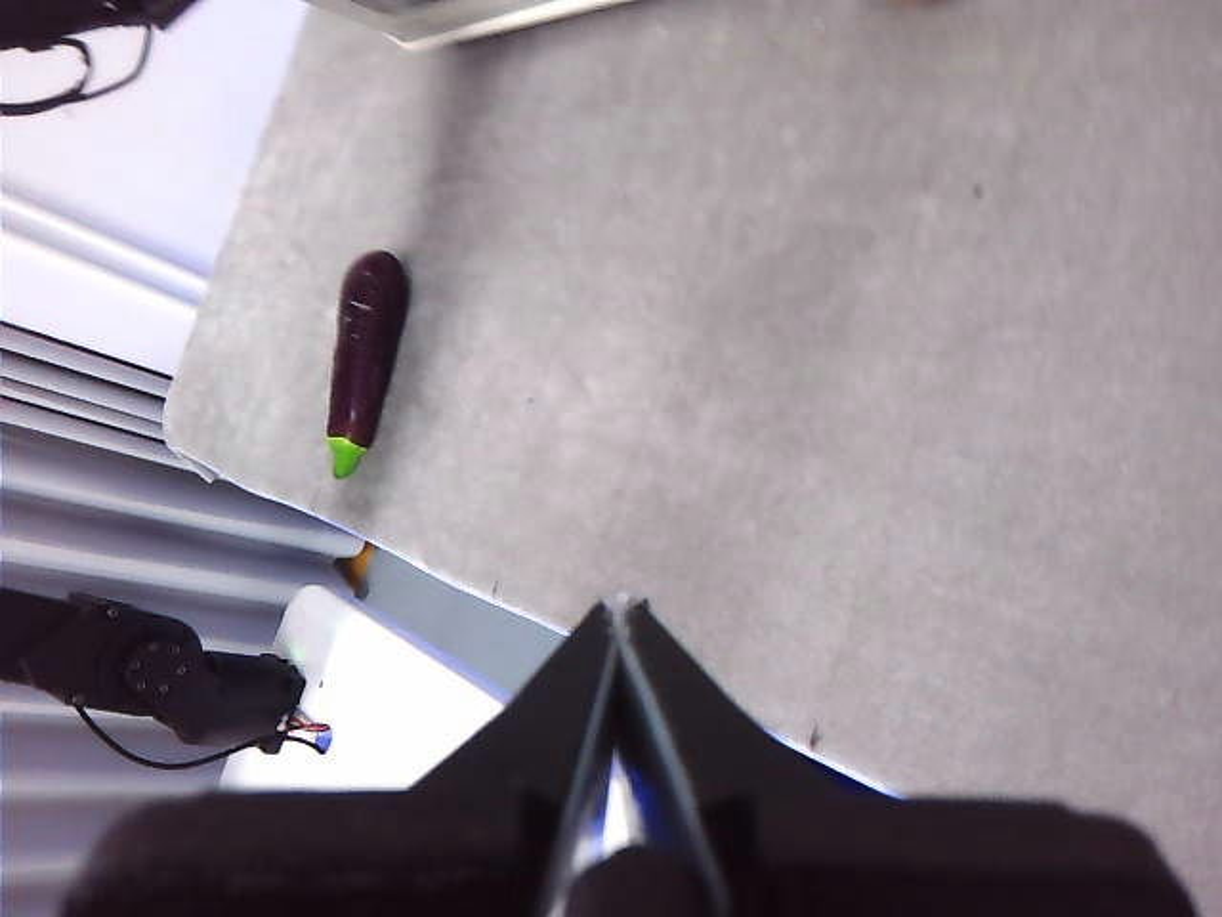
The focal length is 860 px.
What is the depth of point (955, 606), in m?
0.349
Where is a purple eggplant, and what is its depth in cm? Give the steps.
Location: (363, 360)
Edge pixels: (345, 477), (382, 251)
Size in pixels = √((382 - 345)² + (477 - 251)²) = 229 px
Actual size ≈ 17.1 cm
Distance = focal length · actual size / size in pixels = 860 · 17.1 / 229 = 64.2 cm
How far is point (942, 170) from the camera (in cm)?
40.2
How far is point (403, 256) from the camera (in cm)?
67.5
